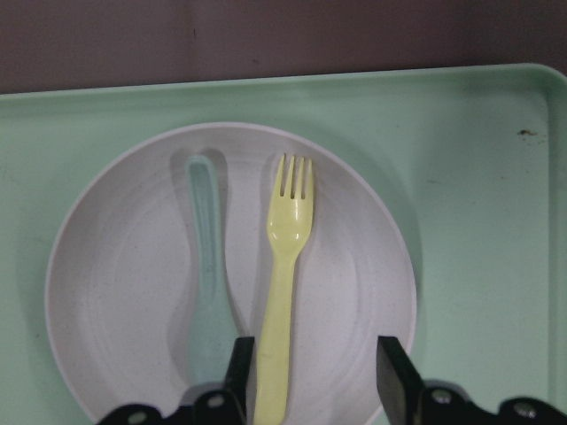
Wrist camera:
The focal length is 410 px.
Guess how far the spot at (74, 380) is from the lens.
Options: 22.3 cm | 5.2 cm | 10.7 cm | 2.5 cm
22.3 cm
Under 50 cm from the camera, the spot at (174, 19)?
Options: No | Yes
Yes
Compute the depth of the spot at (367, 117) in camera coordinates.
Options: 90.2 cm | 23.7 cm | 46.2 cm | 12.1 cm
23.7 cm
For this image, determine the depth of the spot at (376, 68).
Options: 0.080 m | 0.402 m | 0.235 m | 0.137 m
0.235 m
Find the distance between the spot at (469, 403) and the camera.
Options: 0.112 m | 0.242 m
0.112 m
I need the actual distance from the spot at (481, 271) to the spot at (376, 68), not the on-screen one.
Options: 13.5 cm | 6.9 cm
13.5 cm
